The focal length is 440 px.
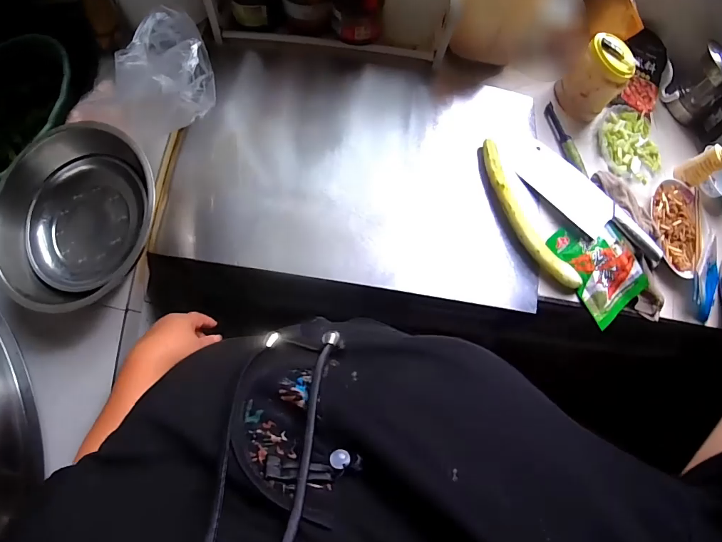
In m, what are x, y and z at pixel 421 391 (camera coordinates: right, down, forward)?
(0.035, 0.066, 0.239)

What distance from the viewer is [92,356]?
21.64 inches

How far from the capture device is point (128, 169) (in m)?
0.536

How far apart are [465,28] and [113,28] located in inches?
23.27

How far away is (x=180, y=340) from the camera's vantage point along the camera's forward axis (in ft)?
1.537

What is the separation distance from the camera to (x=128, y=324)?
22.22 inches

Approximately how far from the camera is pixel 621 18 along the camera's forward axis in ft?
2.070

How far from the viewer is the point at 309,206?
0.725 m

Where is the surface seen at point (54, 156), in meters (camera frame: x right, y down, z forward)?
(-0.423, -0.167, 0.492)

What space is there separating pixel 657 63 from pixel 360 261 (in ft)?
2.708

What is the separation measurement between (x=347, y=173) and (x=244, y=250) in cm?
45.0

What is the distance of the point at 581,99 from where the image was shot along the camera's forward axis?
71.1 cm

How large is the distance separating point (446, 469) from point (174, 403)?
0.499ft

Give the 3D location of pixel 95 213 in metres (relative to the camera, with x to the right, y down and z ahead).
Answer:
(-0.398, -0.090, 0.573)

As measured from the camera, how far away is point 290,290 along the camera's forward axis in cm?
109.1

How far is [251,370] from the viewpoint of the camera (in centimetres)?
24.1

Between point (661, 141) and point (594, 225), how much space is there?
1.262ft
